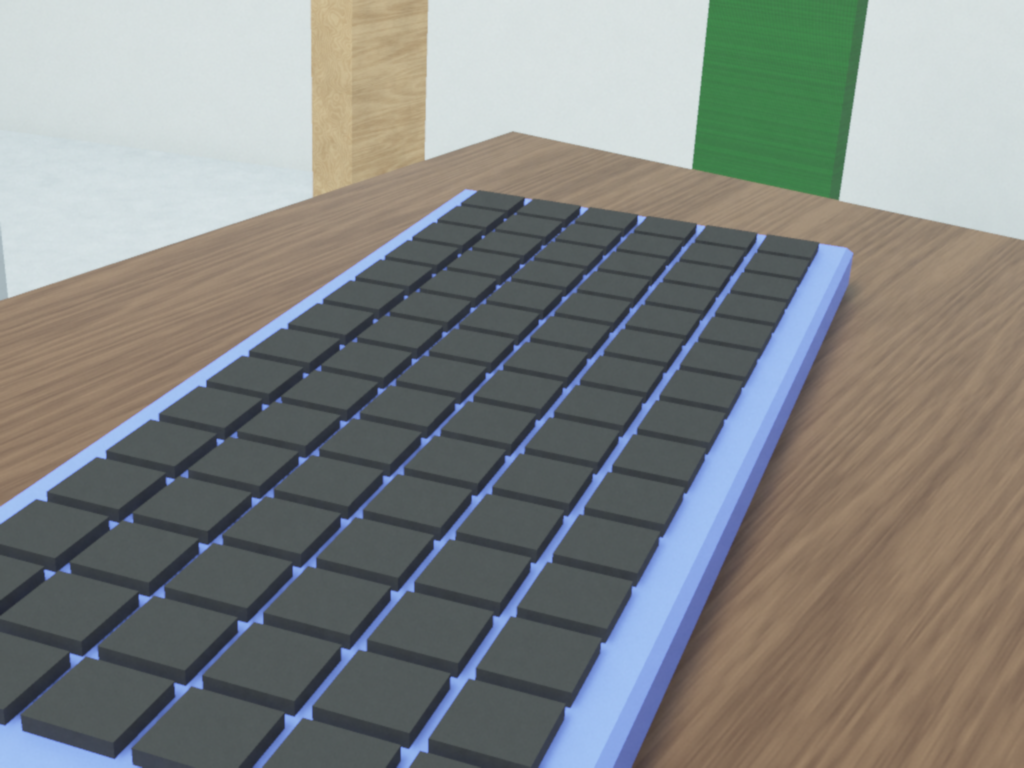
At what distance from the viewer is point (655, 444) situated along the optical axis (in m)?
0.299

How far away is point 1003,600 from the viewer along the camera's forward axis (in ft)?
0.924

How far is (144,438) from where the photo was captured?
291mm

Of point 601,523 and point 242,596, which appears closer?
point 242,596

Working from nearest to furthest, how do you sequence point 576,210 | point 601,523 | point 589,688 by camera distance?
point 589,688
point 601,523
point 576,210

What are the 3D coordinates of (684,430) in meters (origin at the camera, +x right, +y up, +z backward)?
(0.037, -0.010, -0.306)

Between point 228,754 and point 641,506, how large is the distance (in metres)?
0.102

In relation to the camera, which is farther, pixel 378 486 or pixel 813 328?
pixel 813 328

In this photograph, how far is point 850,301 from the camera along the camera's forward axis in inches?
17.04

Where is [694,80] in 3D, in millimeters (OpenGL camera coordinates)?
(439, 729, -3407)

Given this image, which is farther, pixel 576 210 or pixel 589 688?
pixel 576 210

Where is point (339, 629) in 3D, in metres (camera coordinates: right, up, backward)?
(-0.028, -0.040, -0.232)

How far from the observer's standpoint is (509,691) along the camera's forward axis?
219 millimetres

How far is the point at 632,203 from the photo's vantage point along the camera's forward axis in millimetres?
515

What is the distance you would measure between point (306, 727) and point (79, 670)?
0.038 m

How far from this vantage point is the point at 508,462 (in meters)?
0.295

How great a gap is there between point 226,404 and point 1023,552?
173mm

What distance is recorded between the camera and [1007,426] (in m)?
0.356

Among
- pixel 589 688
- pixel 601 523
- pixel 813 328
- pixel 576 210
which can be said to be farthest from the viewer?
pixel 576 210

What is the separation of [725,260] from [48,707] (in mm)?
253

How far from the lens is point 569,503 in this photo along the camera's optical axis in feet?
0.900

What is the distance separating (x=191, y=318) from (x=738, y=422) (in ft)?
0.532

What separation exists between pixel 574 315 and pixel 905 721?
0.497ft
